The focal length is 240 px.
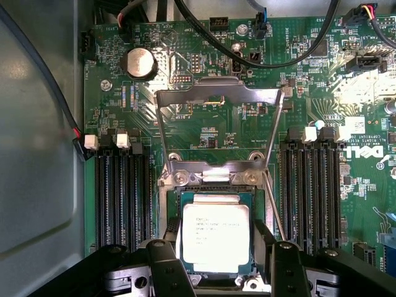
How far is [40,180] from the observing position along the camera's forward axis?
0.128 m

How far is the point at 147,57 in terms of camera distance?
0.164 m

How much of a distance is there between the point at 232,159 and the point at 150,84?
0.250 feet

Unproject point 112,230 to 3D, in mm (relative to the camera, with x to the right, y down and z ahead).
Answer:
(-58, 53, 164)

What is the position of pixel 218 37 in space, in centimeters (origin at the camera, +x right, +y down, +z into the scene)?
(1.4, -7.8, 16.7)

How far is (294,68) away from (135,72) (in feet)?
0.355

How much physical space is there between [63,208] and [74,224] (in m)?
0.018

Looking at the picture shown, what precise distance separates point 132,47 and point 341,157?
161mm

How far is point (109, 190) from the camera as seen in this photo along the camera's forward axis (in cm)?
16.4

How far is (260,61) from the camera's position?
160 mm

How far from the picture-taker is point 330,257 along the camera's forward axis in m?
0.091

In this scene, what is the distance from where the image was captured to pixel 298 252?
0.095 metres

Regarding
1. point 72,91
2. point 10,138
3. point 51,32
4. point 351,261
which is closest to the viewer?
point 351,261

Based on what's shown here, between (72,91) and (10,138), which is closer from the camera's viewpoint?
(10,138)

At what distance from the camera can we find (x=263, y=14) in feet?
0.474

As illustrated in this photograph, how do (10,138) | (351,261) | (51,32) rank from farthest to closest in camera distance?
1. (51,32)
2. (10,138)
3. (351,261)

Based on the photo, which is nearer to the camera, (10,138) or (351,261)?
(351,261)

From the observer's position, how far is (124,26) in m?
0.154

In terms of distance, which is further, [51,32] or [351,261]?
[51,32]

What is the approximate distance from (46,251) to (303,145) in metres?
0.163

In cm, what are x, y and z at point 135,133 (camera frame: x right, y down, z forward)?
(-4.2, -1.2, 16.7)

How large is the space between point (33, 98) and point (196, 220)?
114 millimetres

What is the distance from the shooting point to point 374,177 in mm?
161
